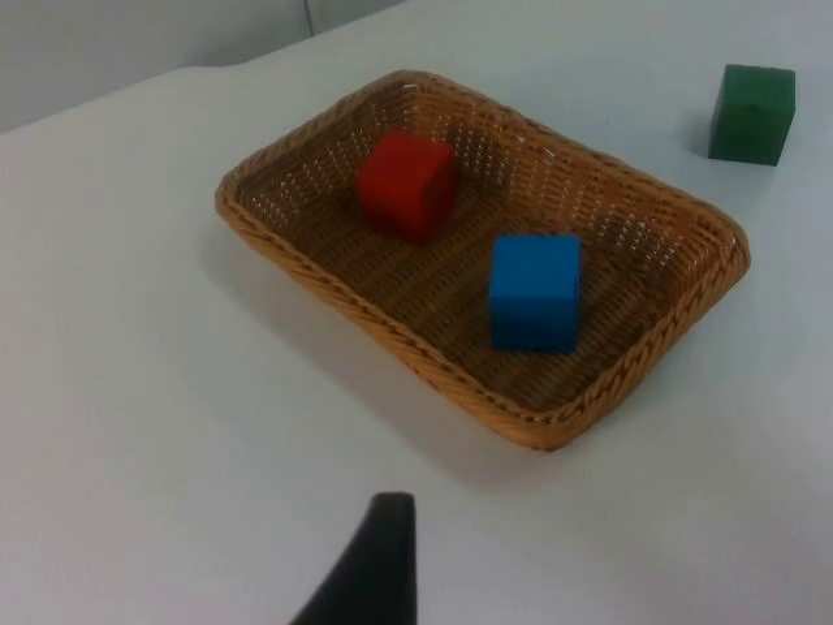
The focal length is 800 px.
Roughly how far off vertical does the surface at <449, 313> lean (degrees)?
89
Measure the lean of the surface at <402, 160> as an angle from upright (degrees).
89
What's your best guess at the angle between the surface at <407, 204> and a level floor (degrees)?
90
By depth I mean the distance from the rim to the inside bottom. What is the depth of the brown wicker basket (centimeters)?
5.5
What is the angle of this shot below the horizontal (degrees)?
49
